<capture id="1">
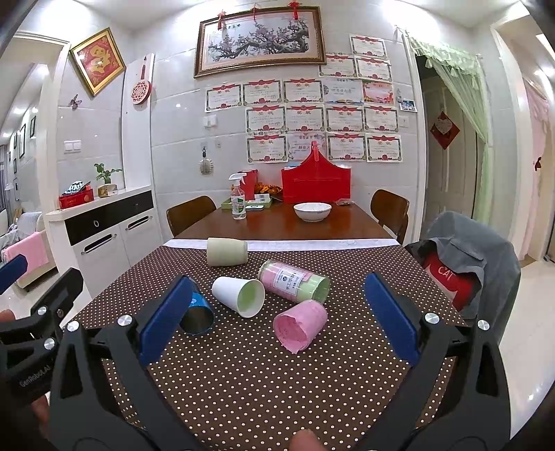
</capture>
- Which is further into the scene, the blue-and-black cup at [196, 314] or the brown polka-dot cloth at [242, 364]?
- The blue-and-black cup
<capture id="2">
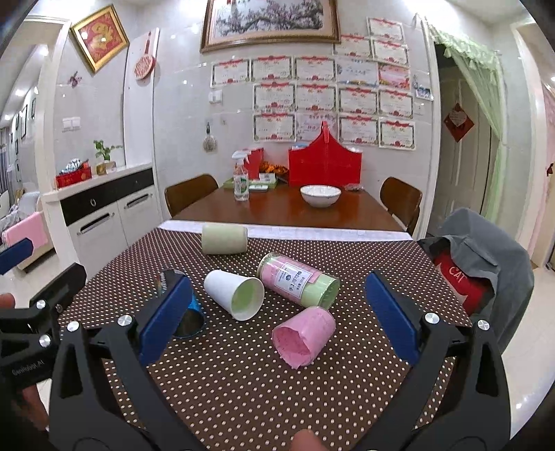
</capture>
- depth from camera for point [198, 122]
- 53.1 inches
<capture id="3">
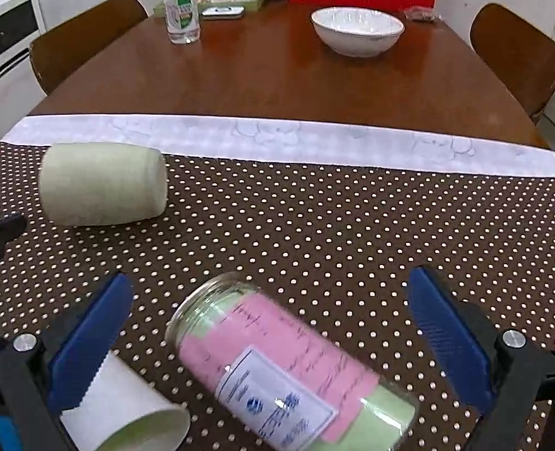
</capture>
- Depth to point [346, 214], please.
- 11.9 inches
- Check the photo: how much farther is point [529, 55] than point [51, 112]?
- 4.2 inches
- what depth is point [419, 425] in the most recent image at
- 7.3 inches
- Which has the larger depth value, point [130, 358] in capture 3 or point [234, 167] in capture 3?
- Point [234, 167] in capture 3
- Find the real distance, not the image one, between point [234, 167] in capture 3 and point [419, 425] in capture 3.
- 11.4 inches
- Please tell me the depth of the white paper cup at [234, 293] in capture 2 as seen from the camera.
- 11.4 inches
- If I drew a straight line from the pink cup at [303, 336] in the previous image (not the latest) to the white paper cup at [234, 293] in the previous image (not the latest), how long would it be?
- 4.6 inches
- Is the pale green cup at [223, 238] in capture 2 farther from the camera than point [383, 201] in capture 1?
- No
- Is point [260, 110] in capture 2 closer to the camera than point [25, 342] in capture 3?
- No
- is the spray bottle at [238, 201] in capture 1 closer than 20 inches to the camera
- No
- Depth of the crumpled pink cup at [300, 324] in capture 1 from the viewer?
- 10.8 inches
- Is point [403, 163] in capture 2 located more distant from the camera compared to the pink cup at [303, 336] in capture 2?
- Yes
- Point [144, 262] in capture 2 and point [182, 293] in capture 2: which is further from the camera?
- Point [144, 262] in capture 2
